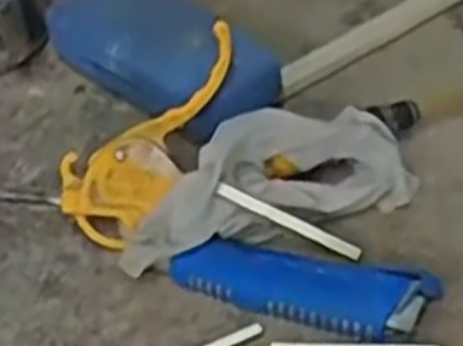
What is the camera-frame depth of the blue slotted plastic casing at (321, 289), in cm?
47.2
